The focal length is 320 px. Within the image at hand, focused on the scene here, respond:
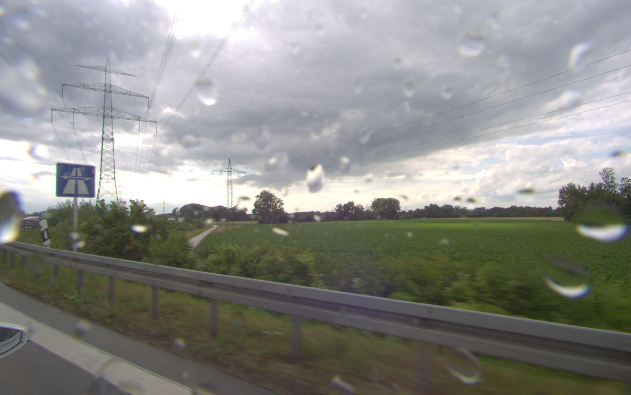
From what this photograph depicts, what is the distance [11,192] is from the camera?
7.60 m

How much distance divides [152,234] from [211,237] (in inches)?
2367

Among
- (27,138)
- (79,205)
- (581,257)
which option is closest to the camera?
(27,138)

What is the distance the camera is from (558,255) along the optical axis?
32729 millimetres

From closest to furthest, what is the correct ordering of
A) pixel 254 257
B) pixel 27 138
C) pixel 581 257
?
1. pixel 27 138
2. pixel 254 257
3. pixel 581 257

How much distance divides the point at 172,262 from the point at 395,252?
3142 centimetres

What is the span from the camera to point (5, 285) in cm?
700

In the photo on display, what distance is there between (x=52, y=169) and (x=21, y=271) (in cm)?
251

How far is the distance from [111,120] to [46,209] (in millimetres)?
2691

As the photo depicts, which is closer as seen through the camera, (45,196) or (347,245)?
(45,196)

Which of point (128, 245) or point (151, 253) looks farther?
point (128, 245)

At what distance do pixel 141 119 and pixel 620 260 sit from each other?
4032 cm

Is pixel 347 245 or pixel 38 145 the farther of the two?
pixel 347 245

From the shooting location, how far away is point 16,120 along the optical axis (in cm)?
746

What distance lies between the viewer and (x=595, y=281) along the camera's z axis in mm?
18748

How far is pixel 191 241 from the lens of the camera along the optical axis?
1018 cm

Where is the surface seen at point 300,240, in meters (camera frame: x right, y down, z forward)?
(-2.78, 6.24, 56.96)

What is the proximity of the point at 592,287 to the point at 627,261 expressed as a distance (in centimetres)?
1725

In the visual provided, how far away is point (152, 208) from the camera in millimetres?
12311

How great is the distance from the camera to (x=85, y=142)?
8.70 m

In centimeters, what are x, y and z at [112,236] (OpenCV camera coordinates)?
(-676, 107, 1072)

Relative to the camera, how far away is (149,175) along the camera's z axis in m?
9.23

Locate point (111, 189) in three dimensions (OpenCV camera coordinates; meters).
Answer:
(-5.62, -0.38, 8.89)
